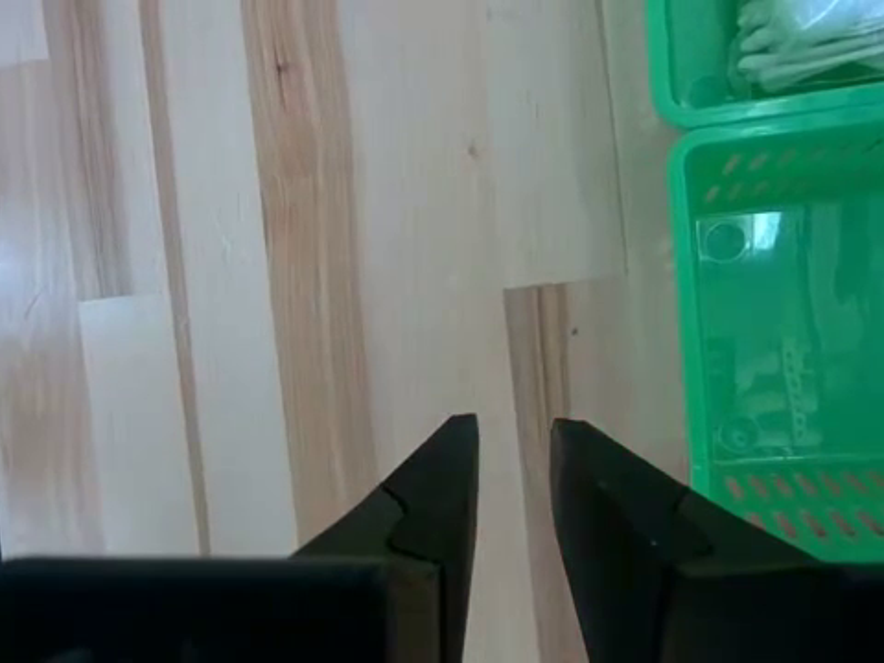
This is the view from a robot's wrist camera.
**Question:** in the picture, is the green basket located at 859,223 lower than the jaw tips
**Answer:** No.

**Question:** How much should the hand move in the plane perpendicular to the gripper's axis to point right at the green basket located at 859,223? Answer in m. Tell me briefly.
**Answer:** 0.119 m to the right and 0.022 m up.

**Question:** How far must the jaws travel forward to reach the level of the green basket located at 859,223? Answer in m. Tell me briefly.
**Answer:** Around 0.097 m to go.

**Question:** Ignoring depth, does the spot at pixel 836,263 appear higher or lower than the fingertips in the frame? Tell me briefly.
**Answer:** In the frame, the spot at pixel 836,263 appears higher than the fingertips.

